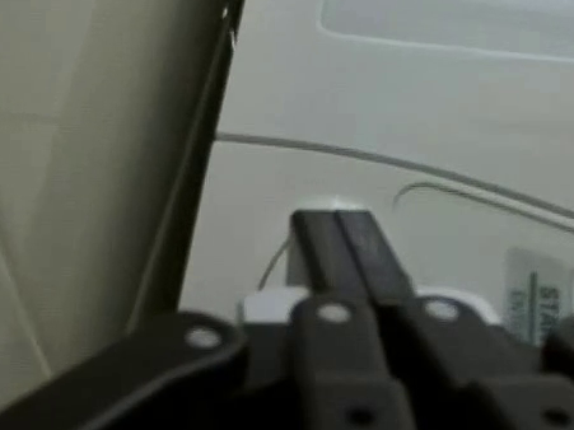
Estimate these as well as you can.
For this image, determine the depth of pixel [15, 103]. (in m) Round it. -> About 0.14 m.
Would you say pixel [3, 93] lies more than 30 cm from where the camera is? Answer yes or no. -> No.
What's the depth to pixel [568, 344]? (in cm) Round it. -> About 12 cm.
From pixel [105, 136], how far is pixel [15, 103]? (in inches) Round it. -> About 2 in.
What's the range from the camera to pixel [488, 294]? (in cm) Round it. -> About 19 cm.
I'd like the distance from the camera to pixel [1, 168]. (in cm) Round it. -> About 14 cm.
